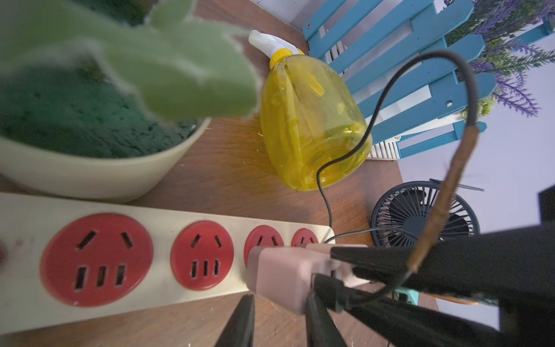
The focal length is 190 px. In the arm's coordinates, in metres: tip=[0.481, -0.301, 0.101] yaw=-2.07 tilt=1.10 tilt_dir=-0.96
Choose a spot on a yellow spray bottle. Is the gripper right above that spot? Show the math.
Yellow spray bottle: pixel (310, 119)
Spot straight below the gripper: (223, 291)
Gap right in the image ~ 0.037 m
Gap up in the image ~ 0.125 m
Image right, in the arm's axes = (cos(yaw), sin(yaw)) = (cos(-2.07), sin(-2.07)) = (-0.479, -0.878)
Image up, in the arm's axes = (-sin(yaw), cos(yaw)) = (0.878, -0.479)
Move = gap right * image right + gap up * image up = 0.037 * (-0.479, -0.878) + 0.125 * (0.878, -0.479) = (0.092, -0.092) m
Goal = tip + move = (0.481, -0.301) + (0.092, -0.092) = (0.573, -0.393) m
Distance to move = sqrt(0.092**2 + (-0.092)**2) = 0.130 m
Lined up (within 0.02 m)? 0.130 >= 0.02, so no
